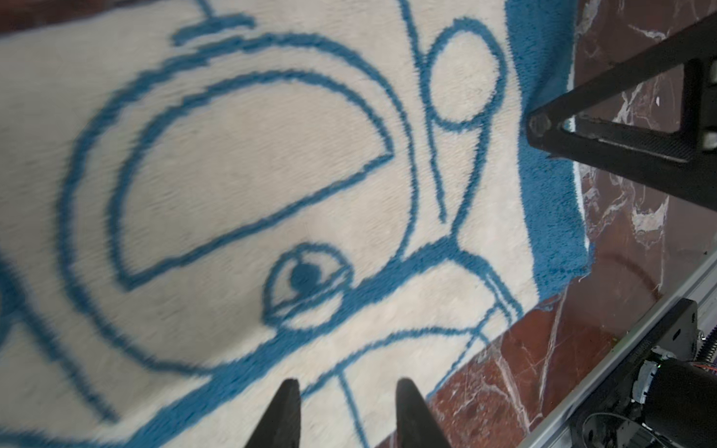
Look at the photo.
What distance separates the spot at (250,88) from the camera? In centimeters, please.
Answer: Roughly 10.4 cm.
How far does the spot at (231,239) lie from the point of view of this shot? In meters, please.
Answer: That's 0.111 m.
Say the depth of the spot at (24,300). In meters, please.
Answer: 0.087 m, roughly.
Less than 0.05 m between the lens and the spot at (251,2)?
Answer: Nope.
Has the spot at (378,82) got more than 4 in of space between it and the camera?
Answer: Yep.
